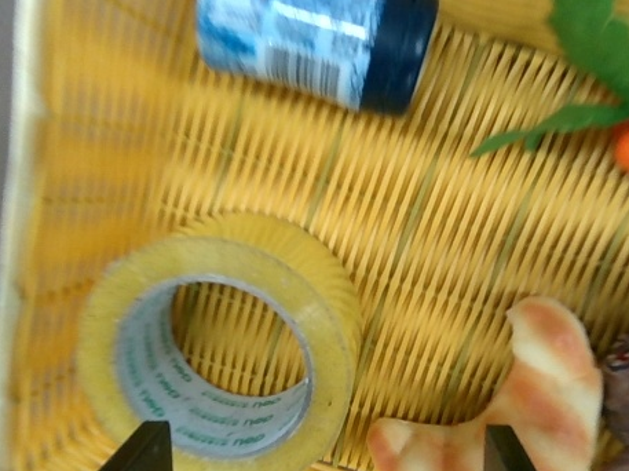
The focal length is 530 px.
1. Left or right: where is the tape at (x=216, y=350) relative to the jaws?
Left, as far as I can tell.
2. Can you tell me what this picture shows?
A roll of clear tape, a curved bread-like item, a blue container with a barcode and some green leaves lie in a yellow woven basket, with dark gripper tips at the bottom edge.
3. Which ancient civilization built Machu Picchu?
The Inca
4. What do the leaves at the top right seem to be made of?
Possibly plastic or fabric, but it's hard to tell
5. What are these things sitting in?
A yellow woven basket
